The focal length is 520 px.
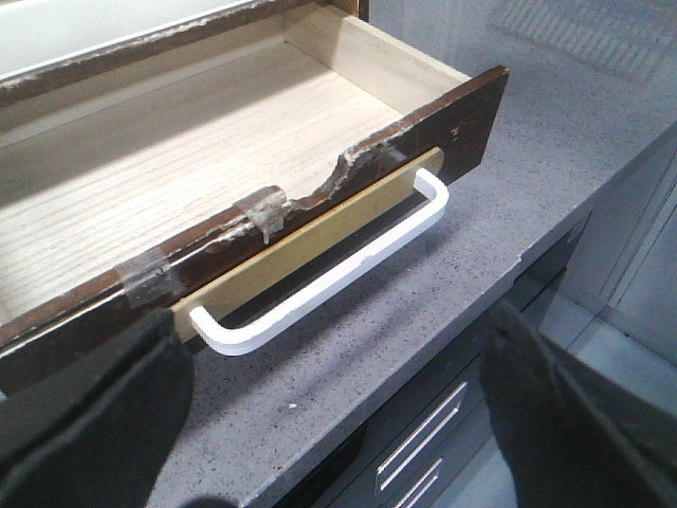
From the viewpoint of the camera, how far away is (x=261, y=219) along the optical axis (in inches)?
9.38

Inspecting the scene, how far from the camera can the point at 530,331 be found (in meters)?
0.09

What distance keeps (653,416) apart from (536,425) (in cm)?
2.1

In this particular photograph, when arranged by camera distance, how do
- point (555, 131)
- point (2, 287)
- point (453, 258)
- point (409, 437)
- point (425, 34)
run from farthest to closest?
point (425, 34), point (555, 131), point (409, 437), point (453, 258), point (2, 287)

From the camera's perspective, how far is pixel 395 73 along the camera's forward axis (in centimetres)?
39.6

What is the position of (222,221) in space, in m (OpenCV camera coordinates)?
(-0.052, -0.004, 0.233)

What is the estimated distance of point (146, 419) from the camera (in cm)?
8.9

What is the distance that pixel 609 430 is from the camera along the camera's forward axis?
7.0cm

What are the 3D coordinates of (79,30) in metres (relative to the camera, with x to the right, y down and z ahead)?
(-0.144, -0.111, 0.290)

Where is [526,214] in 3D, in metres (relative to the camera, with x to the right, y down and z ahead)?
(0.178, -0.015, 0.497)

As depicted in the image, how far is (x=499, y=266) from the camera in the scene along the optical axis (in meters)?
0.45

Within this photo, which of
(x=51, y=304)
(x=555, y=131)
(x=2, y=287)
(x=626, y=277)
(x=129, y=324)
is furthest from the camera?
(x=626, y=277)

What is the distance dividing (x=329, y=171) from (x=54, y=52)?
0.578 feet

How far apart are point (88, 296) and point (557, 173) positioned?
47.2 cm

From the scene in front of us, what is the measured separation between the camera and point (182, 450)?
0.35 meters

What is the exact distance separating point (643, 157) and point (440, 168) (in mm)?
365

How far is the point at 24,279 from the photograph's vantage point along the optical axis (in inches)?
11.66

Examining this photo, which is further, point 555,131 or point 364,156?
point 555,131

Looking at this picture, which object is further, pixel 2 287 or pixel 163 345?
pixel 2 287

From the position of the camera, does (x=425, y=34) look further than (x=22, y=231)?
Yes

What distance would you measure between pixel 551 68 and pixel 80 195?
598 mm

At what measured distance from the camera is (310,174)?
1.182 ft

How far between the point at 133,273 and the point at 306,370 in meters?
0.20
